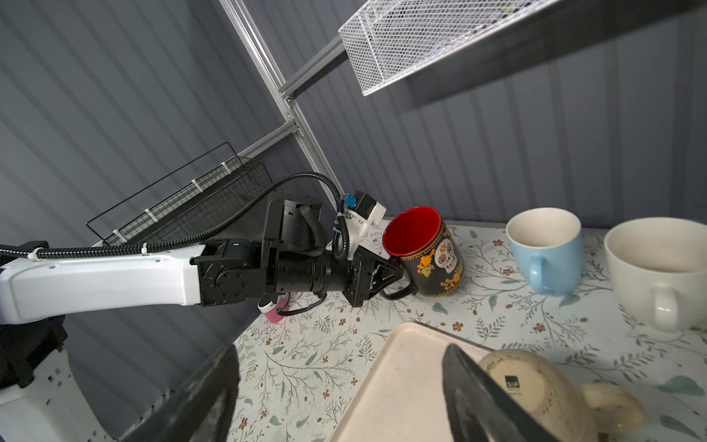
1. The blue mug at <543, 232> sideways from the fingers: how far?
right by 300 mm
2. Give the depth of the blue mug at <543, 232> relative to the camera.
373 mm
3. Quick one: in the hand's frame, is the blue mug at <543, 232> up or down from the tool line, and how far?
down by 98 mm
